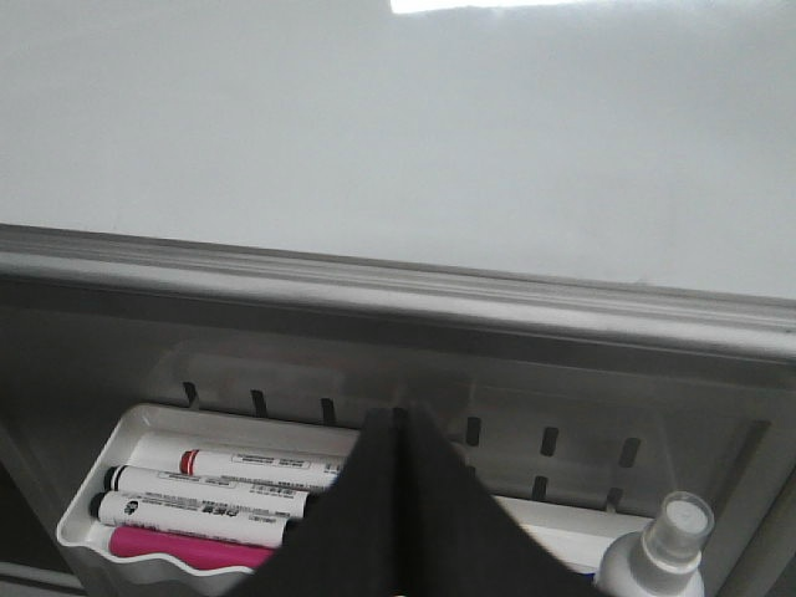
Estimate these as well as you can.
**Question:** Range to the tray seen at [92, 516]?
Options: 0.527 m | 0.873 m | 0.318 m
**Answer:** 0.318 m

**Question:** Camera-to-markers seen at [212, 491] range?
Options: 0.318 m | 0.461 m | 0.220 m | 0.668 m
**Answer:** 0.318 m

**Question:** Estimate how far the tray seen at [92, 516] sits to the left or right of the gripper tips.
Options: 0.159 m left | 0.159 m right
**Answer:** 0.159 m left

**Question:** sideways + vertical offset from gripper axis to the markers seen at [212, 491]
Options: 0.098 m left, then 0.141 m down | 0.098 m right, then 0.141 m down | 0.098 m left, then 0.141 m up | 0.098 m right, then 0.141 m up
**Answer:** 0.098 m left, then 0.141 m down

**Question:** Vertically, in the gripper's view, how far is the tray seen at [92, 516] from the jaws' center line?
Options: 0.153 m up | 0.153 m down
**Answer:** 0.153 m down

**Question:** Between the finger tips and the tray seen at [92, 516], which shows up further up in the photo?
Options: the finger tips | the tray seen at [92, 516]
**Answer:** the finger tips

